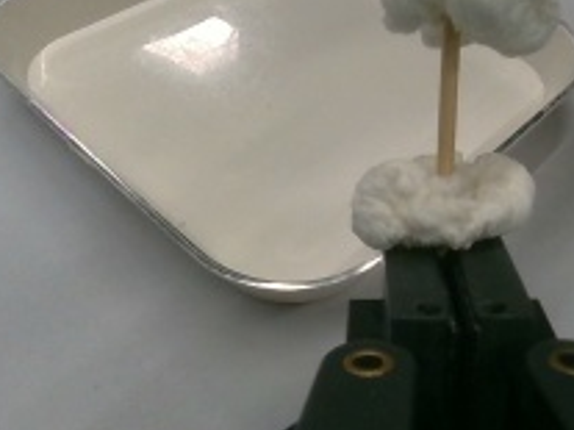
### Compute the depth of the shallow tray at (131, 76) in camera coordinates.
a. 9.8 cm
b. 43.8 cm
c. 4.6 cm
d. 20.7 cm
d

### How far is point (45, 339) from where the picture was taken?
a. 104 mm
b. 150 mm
b

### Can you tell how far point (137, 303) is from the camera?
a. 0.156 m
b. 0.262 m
a

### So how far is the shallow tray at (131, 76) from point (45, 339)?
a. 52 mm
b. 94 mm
b

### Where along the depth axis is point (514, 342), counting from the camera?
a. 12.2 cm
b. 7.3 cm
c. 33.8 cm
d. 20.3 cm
b

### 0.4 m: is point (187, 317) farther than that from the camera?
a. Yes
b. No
b

